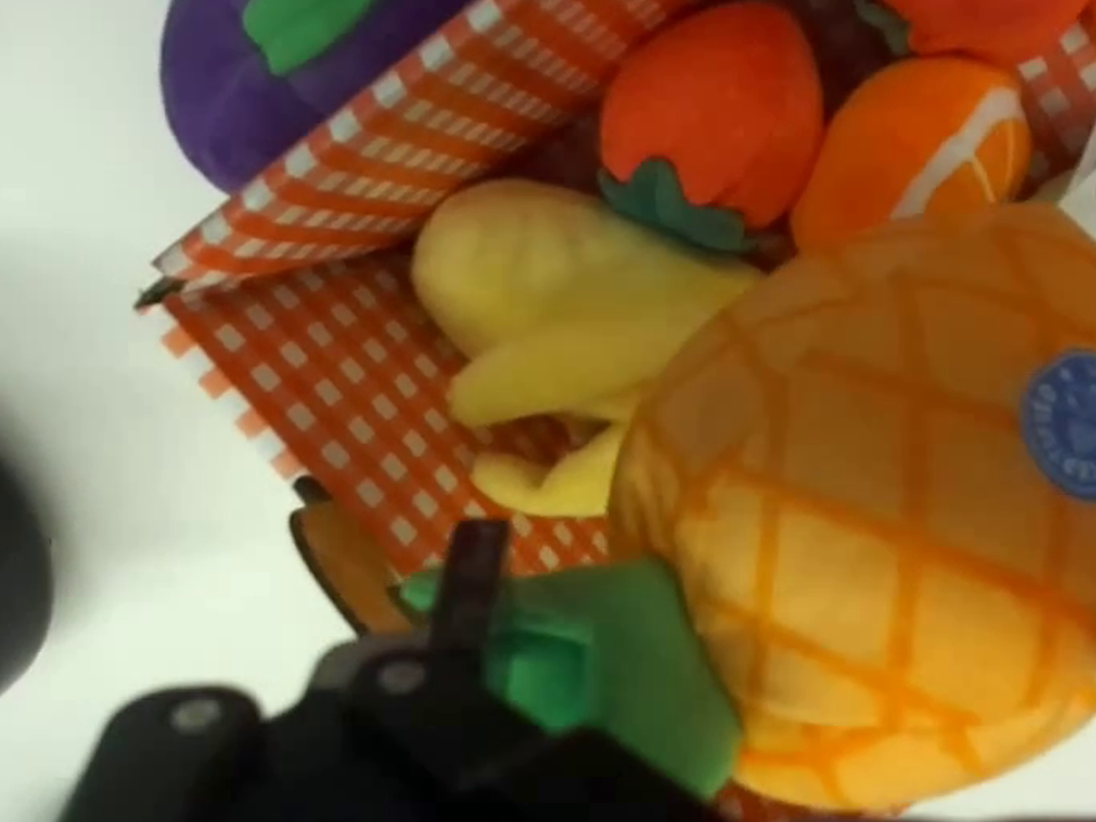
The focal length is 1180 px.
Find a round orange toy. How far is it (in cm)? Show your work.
Pixel: (928, 138)
Endpoints: (814, 167), (1022, 113)
Apparent size = √((1022 - 814)² + (167 - 113)²) = 215 px
Real size ≈ 4.5 cm
Depth = focal length · real size / apparent size = 1180 · 4.5 / 215 = 24.7 cm
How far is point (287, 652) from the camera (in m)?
0.369
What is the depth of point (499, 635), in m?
0.136
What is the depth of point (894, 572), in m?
0.148
